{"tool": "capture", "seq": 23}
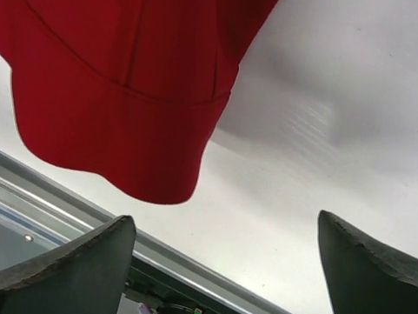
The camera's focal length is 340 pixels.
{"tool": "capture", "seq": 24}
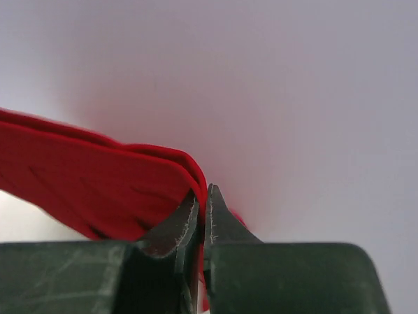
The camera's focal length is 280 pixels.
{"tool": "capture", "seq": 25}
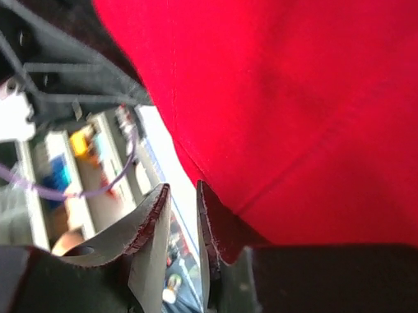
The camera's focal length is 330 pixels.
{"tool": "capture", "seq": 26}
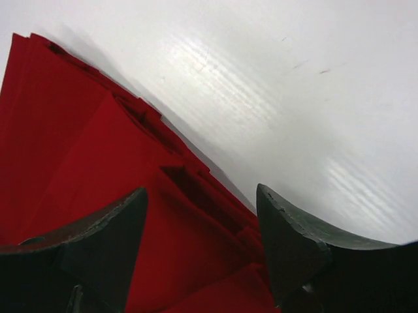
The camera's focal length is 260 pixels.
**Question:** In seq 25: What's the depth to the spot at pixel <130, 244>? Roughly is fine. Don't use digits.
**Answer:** three inches

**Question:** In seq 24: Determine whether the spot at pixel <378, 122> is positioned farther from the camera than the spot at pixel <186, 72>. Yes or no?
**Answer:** no

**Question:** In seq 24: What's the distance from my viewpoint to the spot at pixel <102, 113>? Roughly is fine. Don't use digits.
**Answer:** eighteen inches

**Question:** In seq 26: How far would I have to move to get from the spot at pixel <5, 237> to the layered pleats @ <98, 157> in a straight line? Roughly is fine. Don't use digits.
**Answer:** six inches

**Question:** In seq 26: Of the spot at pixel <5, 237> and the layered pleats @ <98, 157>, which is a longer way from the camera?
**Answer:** the spot at pixel <5, 237>

